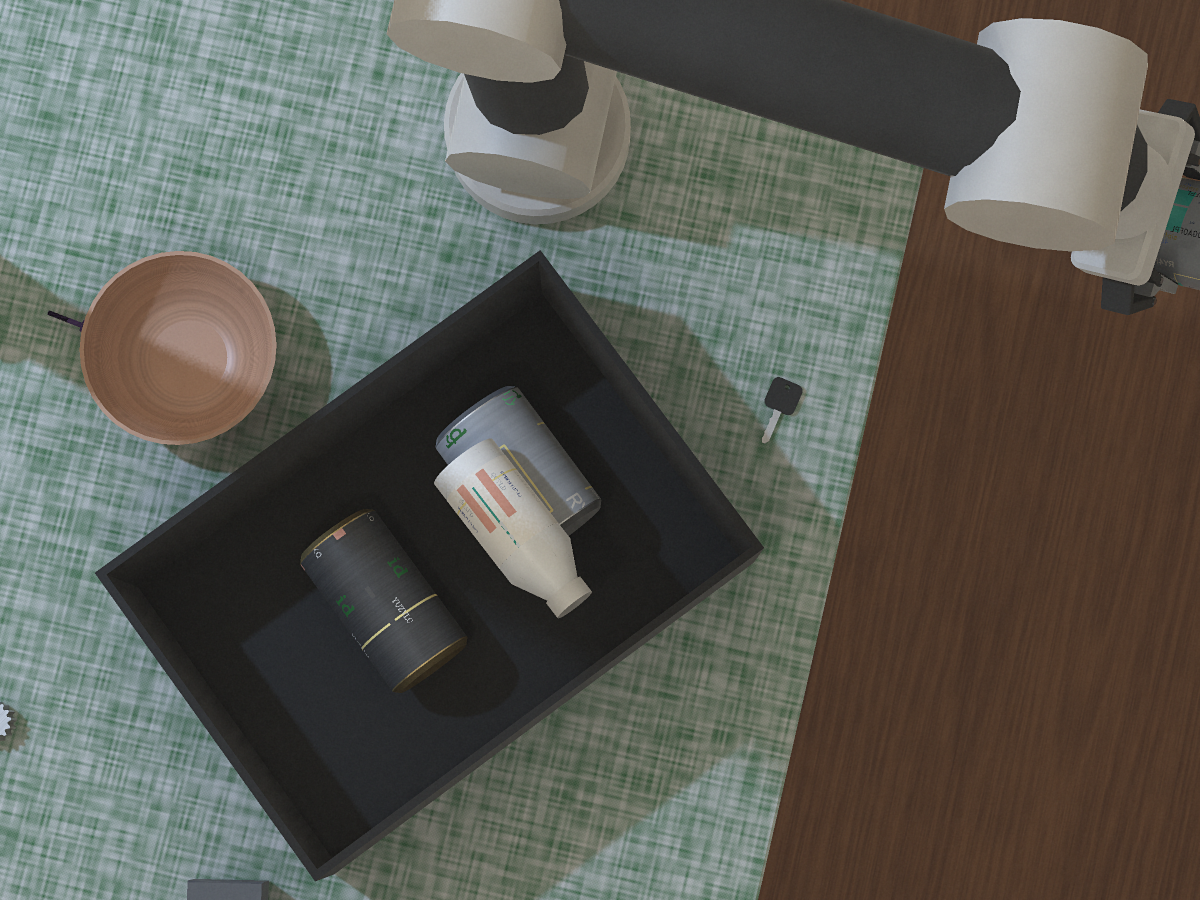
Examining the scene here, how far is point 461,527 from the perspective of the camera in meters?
1.804

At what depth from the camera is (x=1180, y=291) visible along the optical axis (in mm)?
2785

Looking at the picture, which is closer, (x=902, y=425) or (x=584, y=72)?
(x=584, y=72)

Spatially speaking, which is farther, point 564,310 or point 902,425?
point 902,425

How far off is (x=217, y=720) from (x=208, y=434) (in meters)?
0.211

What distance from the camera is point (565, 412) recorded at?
1.815 m

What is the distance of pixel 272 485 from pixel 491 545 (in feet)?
0.652

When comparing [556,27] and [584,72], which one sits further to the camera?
[584,72]

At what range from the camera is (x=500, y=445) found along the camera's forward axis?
5.698 ft

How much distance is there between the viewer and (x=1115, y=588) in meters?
2.741

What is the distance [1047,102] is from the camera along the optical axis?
145.9 cm

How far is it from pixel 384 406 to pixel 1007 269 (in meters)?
1.175

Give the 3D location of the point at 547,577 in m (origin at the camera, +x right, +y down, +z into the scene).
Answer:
(-0.036, 0.087, 1.680)

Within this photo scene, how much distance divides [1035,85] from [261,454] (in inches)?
23.14

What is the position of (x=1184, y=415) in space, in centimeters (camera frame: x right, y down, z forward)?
(66.0, -3.9, 276.6)

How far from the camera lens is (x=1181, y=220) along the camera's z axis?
169.5cm

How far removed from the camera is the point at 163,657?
1674mm
